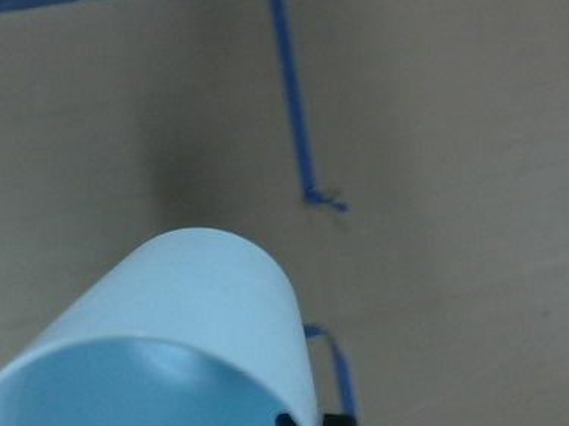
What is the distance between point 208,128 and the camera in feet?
1.467

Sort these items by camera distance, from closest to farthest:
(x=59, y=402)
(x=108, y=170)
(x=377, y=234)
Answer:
(x=59, y=402) → (x=108, y=170) → (x=377, y=234)

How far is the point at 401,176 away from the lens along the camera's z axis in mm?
478

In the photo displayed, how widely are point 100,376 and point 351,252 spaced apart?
0.288 metres

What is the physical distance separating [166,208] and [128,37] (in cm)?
10.9

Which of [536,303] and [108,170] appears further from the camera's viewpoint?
[536,303]

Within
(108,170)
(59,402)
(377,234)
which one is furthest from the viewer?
(377,234)

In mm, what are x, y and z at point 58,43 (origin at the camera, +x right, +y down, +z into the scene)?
(-138, -103, 425)

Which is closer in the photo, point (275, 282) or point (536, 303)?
point (275, 282)

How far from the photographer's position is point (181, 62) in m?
0.442

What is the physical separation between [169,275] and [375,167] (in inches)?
12.57

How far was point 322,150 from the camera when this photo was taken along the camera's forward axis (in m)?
0.465

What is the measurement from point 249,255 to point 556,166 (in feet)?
1.221

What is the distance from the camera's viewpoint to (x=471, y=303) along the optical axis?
19.36 inches

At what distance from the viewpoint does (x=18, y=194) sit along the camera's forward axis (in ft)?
1.381

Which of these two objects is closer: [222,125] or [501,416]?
[222,125]

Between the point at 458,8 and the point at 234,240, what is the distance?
345mm

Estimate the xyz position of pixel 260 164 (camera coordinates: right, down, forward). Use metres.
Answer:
(-0.016, -0.032, 0.455)

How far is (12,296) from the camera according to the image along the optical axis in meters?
0.420

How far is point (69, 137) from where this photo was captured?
0.428m

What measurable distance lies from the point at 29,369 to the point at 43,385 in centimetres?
1.2

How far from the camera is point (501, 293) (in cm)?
49.7

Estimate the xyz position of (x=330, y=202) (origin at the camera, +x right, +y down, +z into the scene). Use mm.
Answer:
(30, -7, 466)
